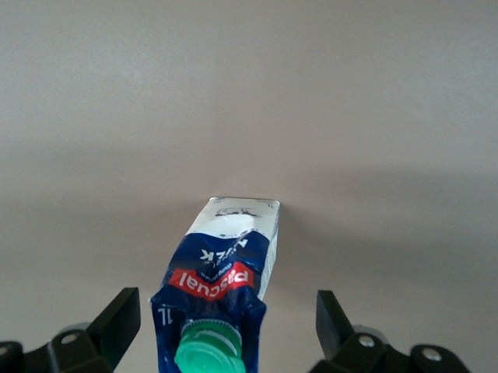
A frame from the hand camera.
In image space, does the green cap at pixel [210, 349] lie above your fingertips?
No.
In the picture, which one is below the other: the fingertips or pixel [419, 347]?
Pixel [419, 347].
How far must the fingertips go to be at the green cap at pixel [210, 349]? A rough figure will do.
Approx. 3 cm.
